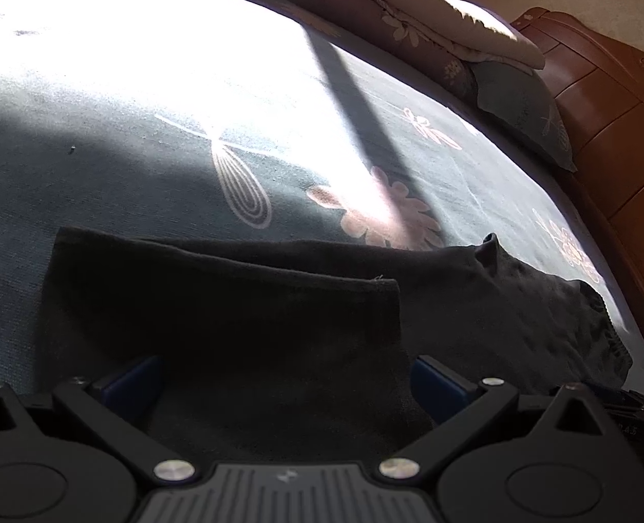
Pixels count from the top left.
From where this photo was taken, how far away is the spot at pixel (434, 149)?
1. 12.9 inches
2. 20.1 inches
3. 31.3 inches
2
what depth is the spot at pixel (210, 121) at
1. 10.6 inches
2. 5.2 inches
1
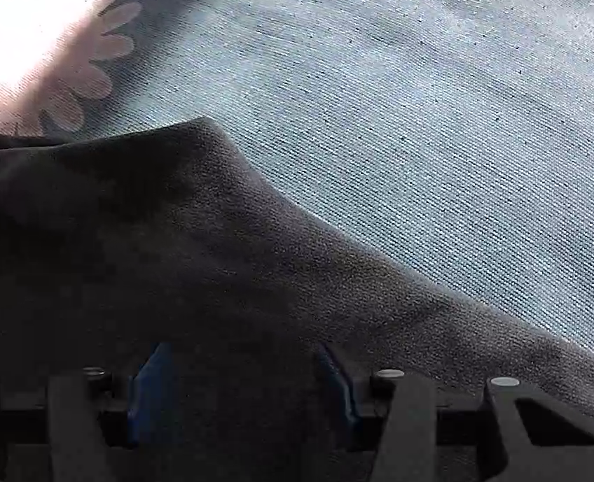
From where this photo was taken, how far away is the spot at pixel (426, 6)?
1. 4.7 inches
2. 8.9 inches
2
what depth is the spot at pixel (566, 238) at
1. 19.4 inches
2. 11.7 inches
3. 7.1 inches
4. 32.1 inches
3
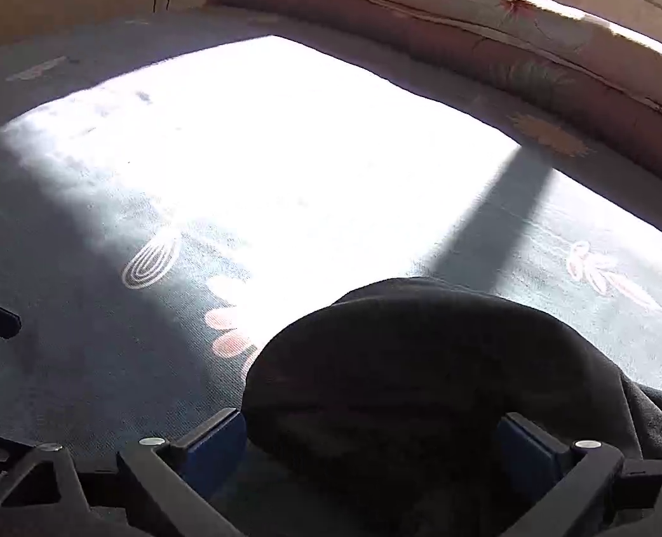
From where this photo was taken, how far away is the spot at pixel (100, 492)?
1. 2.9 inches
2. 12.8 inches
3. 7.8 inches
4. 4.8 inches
1
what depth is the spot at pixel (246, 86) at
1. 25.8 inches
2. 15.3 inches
1
